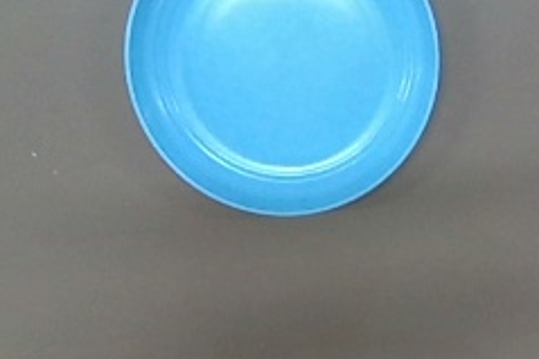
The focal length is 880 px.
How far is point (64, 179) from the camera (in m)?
0.593
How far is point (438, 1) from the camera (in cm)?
56.8
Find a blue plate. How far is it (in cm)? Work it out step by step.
Position in the image: (283, 57)
Opposite edges: (127, 56), (438, 56)
Size in pixels = 438 - 127 = 311 px
Physical size ≈ 19.7 cm
Distance from the camera = focal length · physical size / size in pixels = 880 · 19.7 / 311 = 55.7 cm
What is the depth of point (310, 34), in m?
0.566
